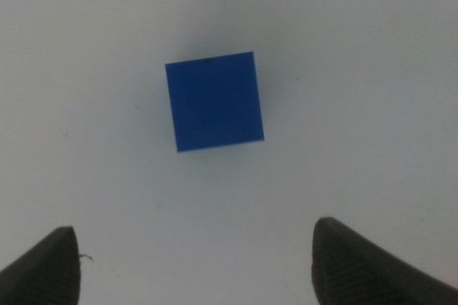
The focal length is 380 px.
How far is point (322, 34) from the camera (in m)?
0.267
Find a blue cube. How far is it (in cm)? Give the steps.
Position in the image: (212, 83)
Opposite edges: (209, 57), (221, 145)
Apparent size = sqrt((221 - 209)^2 + (145 - 57)^2) = 89 px
True size: about 5.0 cm
Distance from the camera = focal length * true size / apparent size = 380 * 5.0 / 89 = 21.3 cm
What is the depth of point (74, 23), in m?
0.266
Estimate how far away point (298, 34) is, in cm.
26.6
